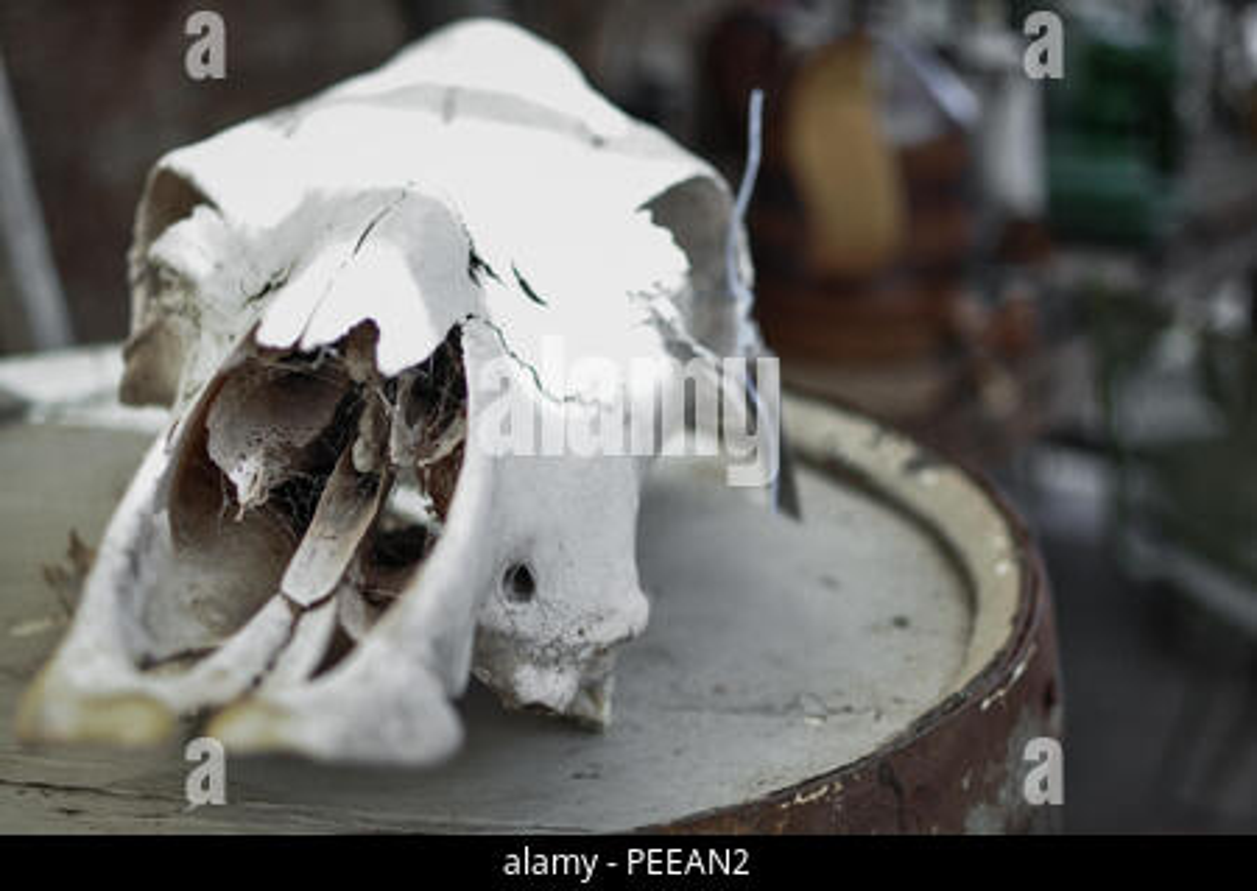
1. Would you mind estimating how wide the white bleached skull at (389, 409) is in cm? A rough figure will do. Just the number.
20
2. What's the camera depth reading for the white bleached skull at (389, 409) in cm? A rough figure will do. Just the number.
74
